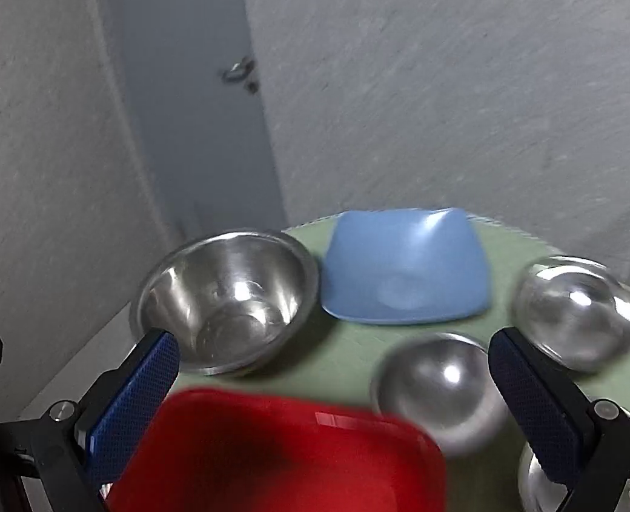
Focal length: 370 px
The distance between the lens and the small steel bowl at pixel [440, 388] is 12.4 in.
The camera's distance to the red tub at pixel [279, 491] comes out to 10.7 in.
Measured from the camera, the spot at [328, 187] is 46.6 in away.
